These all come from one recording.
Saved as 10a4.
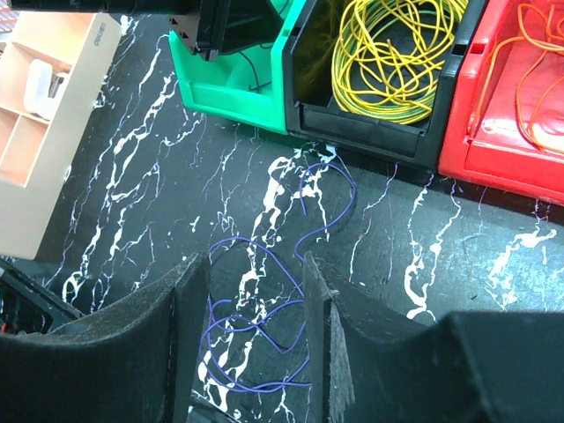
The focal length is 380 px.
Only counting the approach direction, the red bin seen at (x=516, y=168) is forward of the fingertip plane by 7.8 cm.
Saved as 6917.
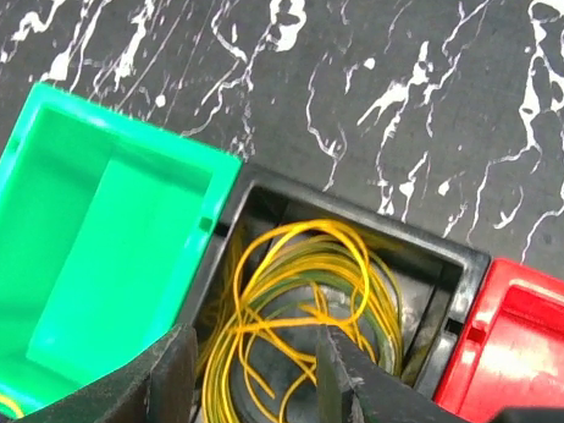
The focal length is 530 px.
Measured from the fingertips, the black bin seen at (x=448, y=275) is 13.3 cm away.
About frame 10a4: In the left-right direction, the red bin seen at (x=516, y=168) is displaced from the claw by 15.1 cm to the right.
